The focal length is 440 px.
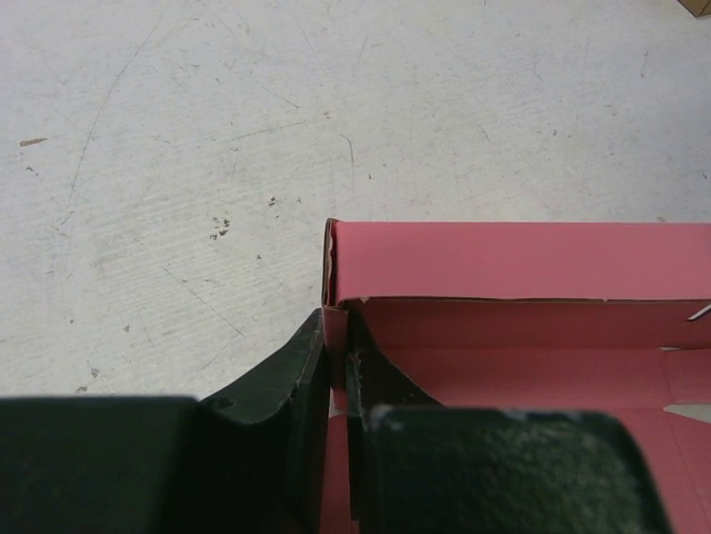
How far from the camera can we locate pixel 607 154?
0.698 feet

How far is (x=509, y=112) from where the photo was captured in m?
0.224

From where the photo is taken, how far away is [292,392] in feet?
0.265

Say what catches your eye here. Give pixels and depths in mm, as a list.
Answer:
- thin wall (522,263): 97 mm

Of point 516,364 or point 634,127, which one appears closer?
point 516,364

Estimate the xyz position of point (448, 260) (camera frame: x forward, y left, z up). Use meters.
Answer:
(0.097, -0.021, 0.002)

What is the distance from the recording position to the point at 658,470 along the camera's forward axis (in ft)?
0.498

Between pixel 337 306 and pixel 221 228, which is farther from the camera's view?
pixel 221 228

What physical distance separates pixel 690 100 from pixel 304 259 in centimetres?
22.1

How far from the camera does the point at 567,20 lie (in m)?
0.257

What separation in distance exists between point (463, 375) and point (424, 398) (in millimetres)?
87

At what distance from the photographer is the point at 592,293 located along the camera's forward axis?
0.306ft

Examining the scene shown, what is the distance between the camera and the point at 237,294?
0.178 metres

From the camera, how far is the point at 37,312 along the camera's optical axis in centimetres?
17.4

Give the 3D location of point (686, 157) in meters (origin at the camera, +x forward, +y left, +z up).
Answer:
(0.212, -0.164, 0.056)

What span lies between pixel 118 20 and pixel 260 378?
0.264m

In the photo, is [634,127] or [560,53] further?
[560,53]

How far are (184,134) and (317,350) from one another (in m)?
0.159
